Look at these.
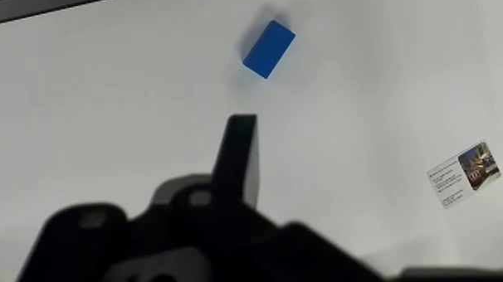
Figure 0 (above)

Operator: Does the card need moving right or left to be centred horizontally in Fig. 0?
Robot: left
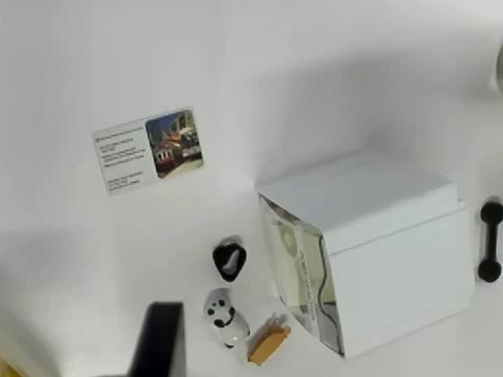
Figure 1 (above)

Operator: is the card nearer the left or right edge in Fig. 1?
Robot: left
